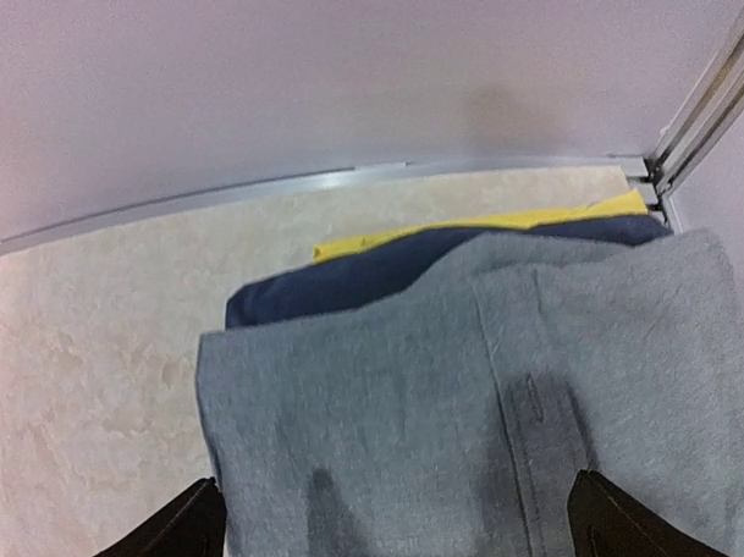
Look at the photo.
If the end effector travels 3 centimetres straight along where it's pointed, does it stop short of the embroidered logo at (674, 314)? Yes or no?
not in the image
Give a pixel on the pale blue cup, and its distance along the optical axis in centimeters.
no pale blue cup in this image
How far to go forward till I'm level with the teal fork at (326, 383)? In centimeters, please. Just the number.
not in frame
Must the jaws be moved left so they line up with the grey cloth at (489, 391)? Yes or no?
no
